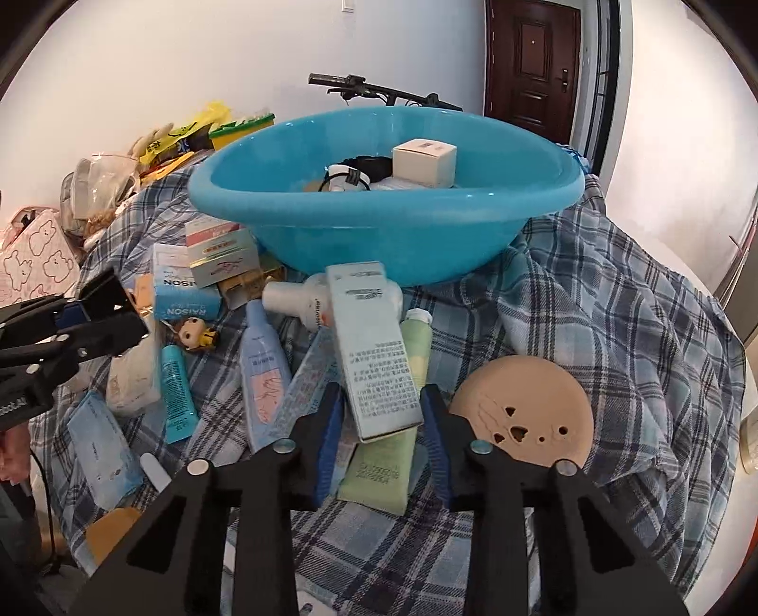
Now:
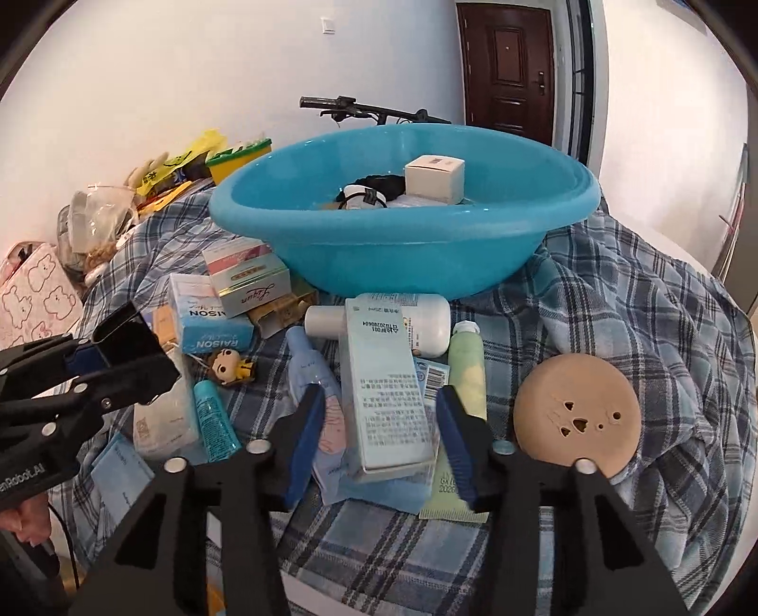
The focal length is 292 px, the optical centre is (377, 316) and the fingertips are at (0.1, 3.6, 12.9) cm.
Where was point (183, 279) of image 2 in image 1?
[163, 250]
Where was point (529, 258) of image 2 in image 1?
[503, 250]
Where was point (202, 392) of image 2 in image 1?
[168, 356]
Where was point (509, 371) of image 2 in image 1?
[458, 365]
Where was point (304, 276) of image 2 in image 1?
[275, 253]
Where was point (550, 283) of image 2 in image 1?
[517, 279]
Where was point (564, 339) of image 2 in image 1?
[522, 340]
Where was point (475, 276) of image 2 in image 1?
[443, 264]
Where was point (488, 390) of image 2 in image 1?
[431, 382]
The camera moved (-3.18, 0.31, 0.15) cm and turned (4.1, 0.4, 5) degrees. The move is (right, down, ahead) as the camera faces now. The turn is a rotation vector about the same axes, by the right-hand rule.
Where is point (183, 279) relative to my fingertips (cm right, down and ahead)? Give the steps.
Match in image 1: (163, 250)
Lens distortion: too large to triangulate
Depth ≈ 20.6 cm
Right of the camera ≈ -16.5 cm
Down from the camera ≈ -3.1 cm
Offset = (right, down, depth) - fingertips = (-16.5, -3.1, 20.6) - (0.1, 3.6, 12.9) = (-16.6, -6.7, 7.7) cm
Is that point where the fingertips would close? no
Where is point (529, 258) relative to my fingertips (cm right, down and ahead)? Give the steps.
Match in image 1: (503, 250)
Lens distortion: too large to triangulate
Depth ≈ 20.1 cm
Right of the camera ≈ 11.7 cm
Down from the camera ≈ -4.6 cm
Offset = (right, down, depth) - fingertips = (11.7, -4.6, 20.1) - (0.1, 3.6, 12.9) = (11.6, -8.2, 7.2) cm
Is that point where the fingertips would close? no
